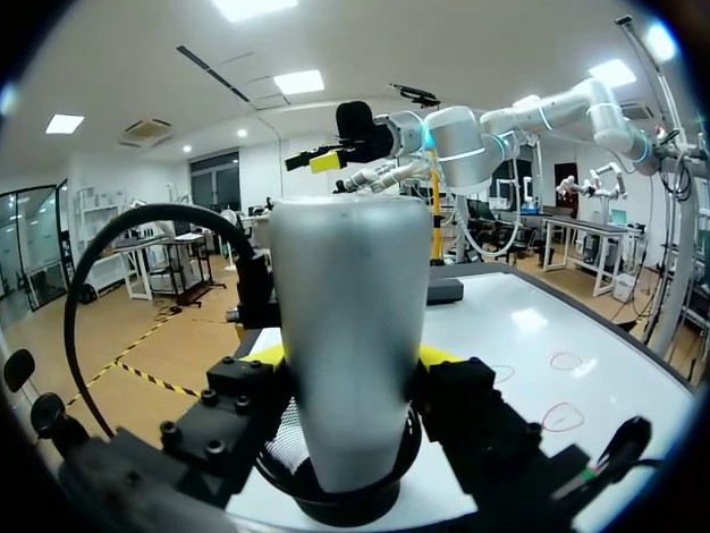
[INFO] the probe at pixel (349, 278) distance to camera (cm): 6.5
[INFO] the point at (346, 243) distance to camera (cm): 6.2
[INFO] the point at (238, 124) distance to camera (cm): 339.2
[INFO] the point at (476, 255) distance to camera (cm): 207.2
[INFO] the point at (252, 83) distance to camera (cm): 219.0
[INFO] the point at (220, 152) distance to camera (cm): 463.9
